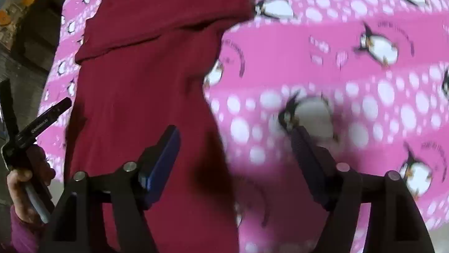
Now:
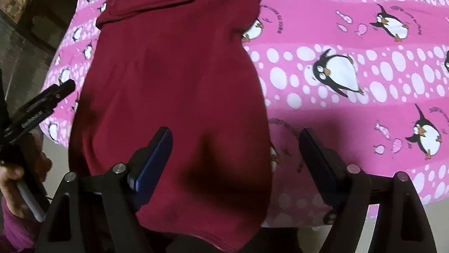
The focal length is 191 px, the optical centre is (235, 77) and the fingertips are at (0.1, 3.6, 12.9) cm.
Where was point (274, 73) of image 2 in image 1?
[235, 125]
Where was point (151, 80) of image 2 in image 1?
[122, 127]
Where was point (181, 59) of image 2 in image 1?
[147, 106]
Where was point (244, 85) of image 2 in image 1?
[204, 141]
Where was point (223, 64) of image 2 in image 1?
[185, 114]
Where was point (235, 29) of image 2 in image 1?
[195, 74]
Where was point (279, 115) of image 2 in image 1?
[242, 171]
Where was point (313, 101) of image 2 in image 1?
[278, 155]
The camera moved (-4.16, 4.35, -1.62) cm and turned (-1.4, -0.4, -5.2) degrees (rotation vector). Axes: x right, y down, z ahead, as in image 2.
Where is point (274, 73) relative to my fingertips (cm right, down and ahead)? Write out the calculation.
Match in image 1: (235, 125)
Lens distortion: small
Corrected for the turn = (235, 125) rotated by (1.4, 0.4, 5.2) degrees = (232, 120)
Parallax in y = 120 - 73 = 47 px
Pixels from centre = 120 - 77 = 43 px
Depth = (focal length × move down - pixels from centre × move ahead) / parallax = (191 × 4.35 - 43 × (-1.62)) / 47 = (830.85 - (-69.66)) / 47 = 900.51 / 47 = 19.2 cm
Right of the camera = (x - centre x) × depth / focal length = (274 - 235) × 19.2 / 191 = 3.9 cm
Down from the camera = (y - centre y) × depth / focal length = (73 - 77) × 19.2 / 191 = -0.4 cm
Offset = (right, down, depth) - fingertips = (3.9, -0.4, 19.2) - (0.1, 3.6, 12.9) = (3.8, -4.0, 6.3) cm
Would the fingertips close on that exact spot? no
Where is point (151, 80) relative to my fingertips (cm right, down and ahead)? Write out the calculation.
Match in image 1: (122, 127)
Lens distortion: too large to triangulate
Depth ≈ 23.2 cm
Right of the camera ≈ -11.0 cm
Down from the camera ≈ 0.5 cm
Offset = (right, down, depth) - fingertips = (-11.0, 0.5, 23.2) - (0.1, 3.6, 12.9) = (-11.1, -3.1, 10.3) cm
Would the fingertips close on that exact spot? no
